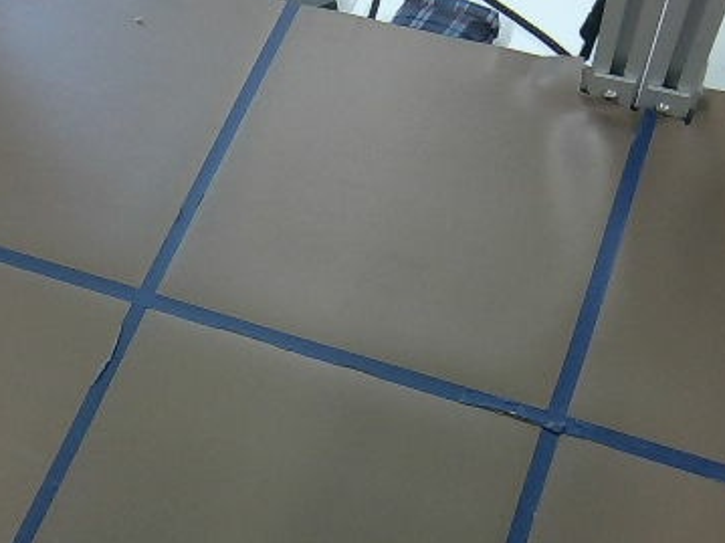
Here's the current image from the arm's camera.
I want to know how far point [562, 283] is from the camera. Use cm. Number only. 52.7
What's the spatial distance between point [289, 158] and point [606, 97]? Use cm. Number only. 19.5
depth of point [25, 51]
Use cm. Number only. 64.2
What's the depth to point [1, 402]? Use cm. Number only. 51.3
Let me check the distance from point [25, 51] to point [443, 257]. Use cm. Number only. 32.3
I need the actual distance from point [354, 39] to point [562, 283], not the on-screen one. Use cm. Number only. 21.9
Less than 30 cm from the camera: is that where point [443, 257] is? No.
